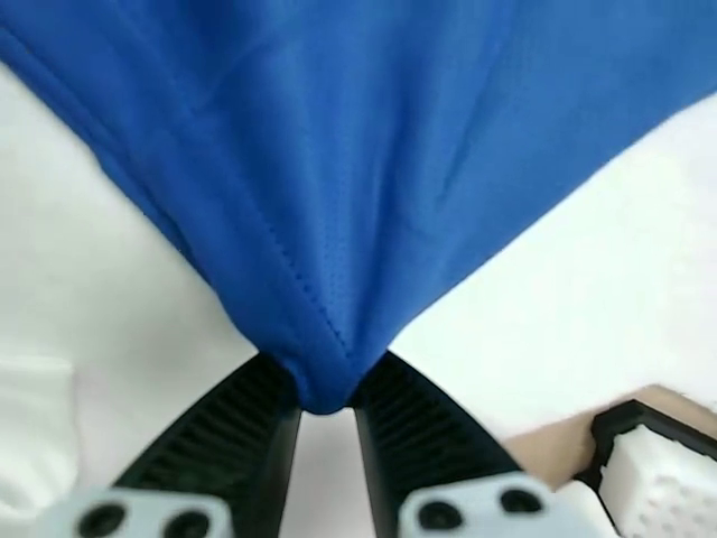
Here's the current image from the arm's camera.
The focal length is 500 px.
true distance the spot at pixel (x=428, y=295) to the blue shirt at pixel (x=370, y=168) (centimeters) = 3.6
depth reading for the blue shirt at pixel (x=370, y=168) (centimeters) = 11.7
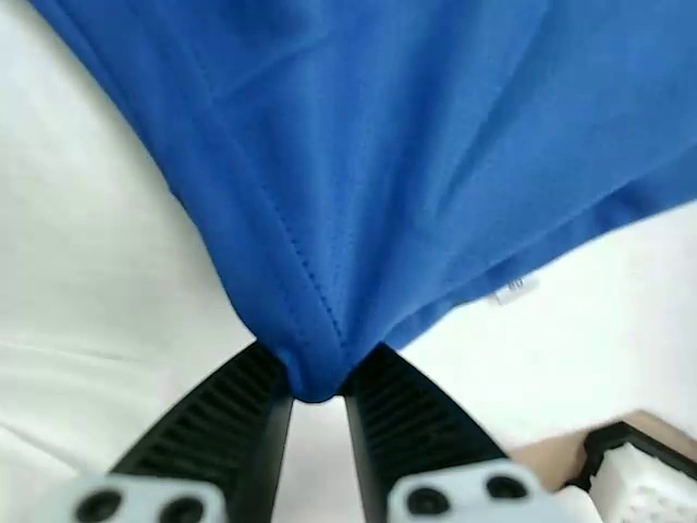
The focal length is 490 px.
true distance the spot at pixel (x=370, y=436) to the spot at pixel (x=508, y=259) (centimeters) = 7.4
depth reading for the spot at pixel (x=158, y=67) (centimeters) = 11.6
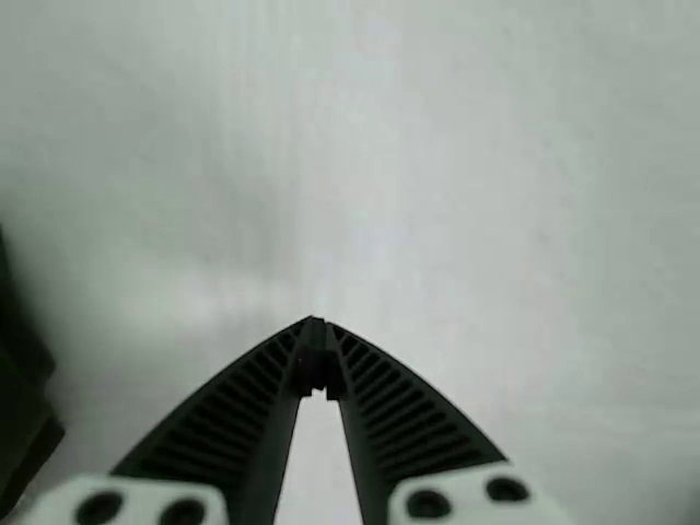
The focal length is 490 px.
true distance the spot at pixel (x=191, y=462) to the black shirt at pixel (x=18, y=405) (centimeters) = 9.3
depth reading for the black shirt at pixel (x=18, y=405) (centimeters) = 14.3
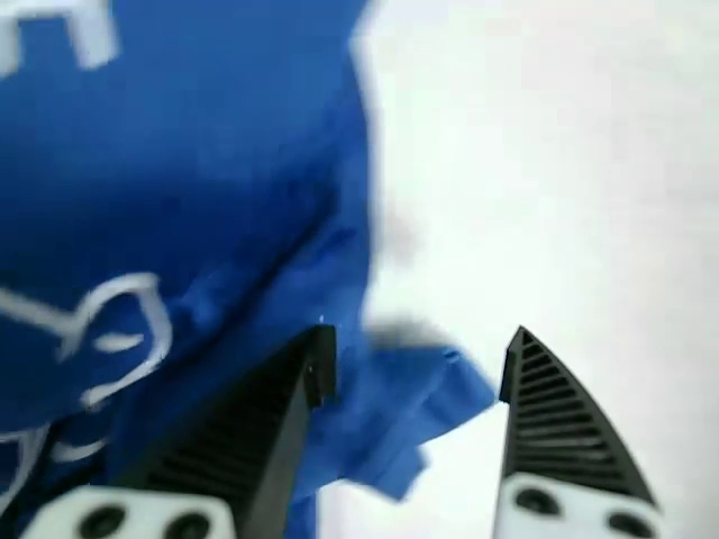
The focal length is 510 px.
true distance the spot at pixel (x=473, y=199) to the blue shirt at pixel (x=170, y=168) (centimeters) = 7.6
depth reading for the blue shirt at pixel (x=170, y=168) (centimeters) = 10.0
